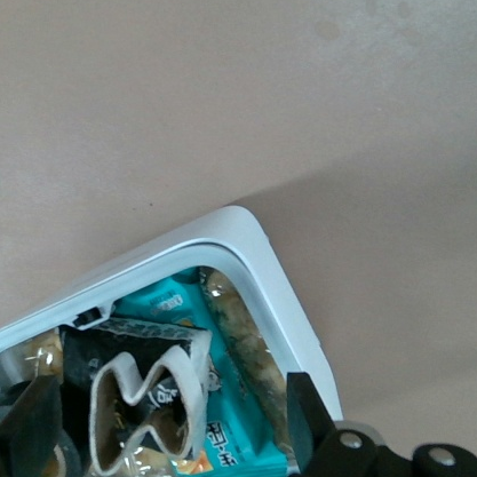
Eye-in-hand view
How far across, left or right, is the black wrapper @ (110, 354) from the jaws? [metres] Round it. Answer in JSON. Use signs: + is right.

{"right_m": -0.03}

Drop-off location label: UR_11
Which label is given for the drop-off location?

The drop-off location label is UR_11.

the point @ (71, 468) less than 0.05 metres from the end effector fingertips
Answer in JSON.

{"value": false}

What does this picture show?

It shows the corner of a white container holding several colourful packets, with a dark gripper at the lower edge.

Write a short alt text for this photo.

A white bin of packaged snacks on a beige surface, seen from above with black gripper parts at the bottom.

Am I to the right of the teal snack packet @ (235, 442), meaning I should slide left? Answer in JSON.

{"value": false}

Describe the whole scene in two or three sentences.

A white plastic bin with rounded corners sits on a plain beige surface, filled with packaged items. Inside are a teal packet, a black wrapper with a wavy pale edge, and some clear packaging with tan contents. Dark gripper parts reach in from the bottom of the view.

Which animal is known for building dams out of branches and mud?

The beaver is known for building dams.

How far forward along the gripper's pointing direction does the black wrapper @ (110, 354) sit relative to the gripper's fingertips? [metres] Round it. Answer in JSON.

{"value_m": 0.04}

